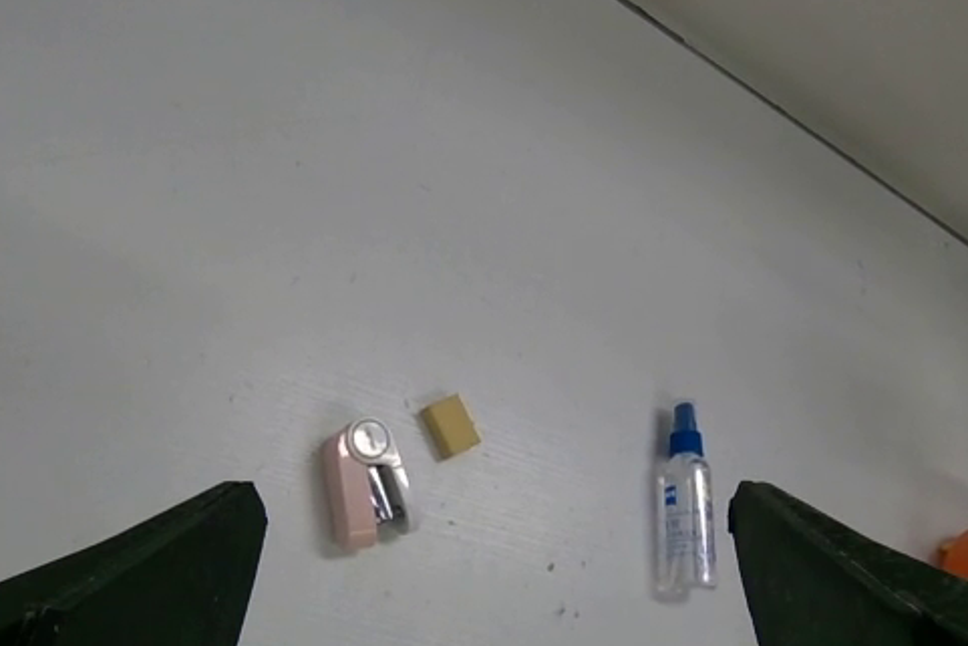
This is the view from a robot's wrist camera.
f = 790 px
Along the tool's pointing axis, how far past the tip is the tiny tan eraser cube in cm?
20.1cm
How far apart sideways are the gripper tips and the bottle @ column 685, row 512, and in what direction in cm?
Right 11.0cm
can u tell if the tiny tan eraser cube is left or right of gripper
Left
